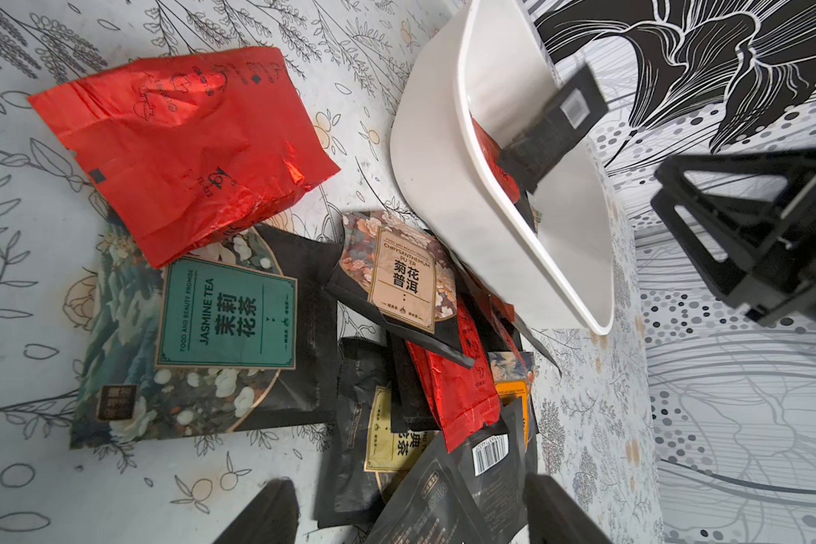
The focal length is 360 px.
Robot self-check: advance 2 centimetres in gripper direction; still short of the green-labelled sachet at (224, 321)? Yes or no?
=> yes
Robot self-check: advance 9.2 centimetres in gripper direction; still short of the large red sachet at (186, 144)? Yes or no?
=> no
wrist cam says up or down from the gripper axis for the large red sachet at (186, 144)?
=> up
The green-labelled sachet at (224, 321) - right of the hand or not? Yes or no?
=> no
